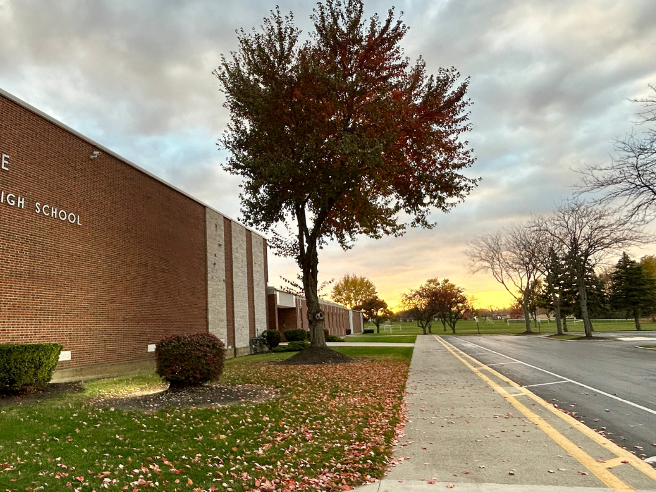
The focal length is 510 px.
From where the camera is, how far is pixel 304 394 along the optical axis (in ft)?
35.3

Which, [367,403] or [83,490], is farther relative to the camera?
[367,403]

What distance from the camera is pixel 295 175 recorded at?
19202mm

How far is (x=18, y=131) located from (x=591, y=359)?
2028 cm

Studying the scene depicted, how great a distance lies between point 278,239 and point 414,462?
17.7 metres

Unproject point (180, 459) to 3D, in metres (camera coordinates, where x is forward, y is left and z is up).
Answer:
(5.40, 1.61, -2.32)

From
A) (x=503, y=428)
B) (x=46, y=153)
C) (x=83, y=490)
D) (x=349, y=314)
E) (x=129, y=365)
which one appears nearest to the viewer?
(x=83, y=490)

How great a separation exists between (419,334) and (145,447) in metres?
57.6

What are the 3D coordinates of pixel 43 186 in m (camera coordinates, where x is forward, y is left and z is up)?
(13.40, 8.01, 1.68)

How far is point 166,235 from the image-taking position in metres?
20.4

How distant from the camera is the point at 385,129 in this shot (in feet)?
61.7

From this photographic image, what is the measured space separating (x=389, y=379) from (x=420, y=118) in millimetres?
11400

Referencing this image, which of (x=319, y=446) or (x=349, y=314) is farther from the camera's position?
(x=349, y=314)

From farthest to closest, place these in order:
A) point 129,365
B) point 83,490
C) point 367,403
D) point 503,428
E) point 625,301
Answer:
point 625,301, point 129,365, point 367,403, point 503,428, point 83,490

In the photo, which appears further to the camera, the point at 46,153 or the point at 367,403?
the point at 46,153

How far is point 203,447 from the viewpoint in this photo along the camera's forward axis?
5946mm

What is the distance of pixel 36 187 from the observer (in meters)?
13.1

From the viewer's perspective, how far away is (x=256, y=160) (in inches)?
726

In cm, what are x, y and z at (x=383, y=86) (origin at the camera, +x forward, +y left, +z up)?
(1984, -201, 613)

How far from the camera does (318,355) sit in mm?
19180

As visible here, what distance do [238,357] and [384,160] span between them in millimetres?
13062

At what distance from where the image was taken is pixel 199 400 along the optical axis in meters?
9.16

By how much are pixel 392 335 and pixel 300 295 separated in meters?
12.2
